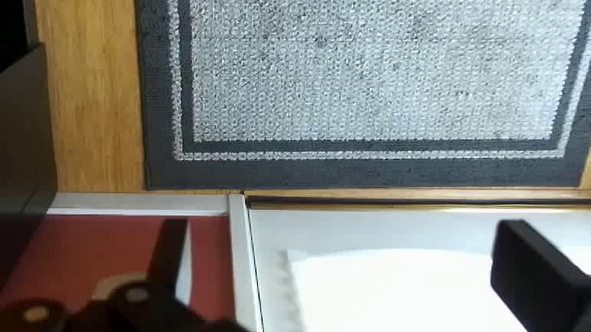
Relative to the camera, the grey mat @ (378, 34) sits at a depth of 127.0 centimetres.
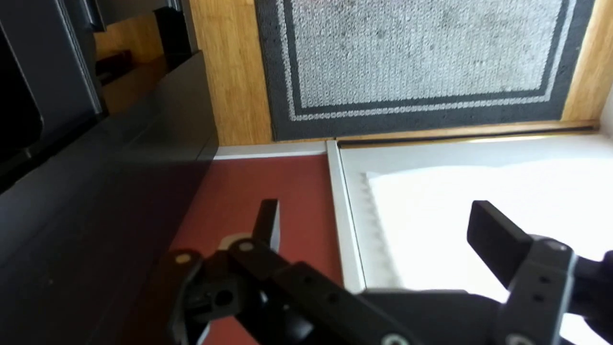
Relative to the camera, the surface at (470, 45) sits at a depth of 119.0 centimetres.
